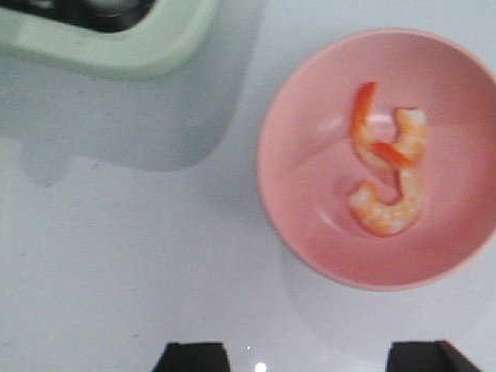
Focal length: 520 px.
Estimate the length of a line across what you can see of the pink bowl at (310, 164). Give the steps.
Actual span ≈ 13.5 cm
Edges: (389, 30), (389, 289)
Span in the image = 289 - 30 = 259 px
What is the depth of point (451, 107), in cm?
30.1
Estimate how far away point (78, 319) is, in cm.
32.0
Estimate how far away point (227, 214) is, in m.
0.33
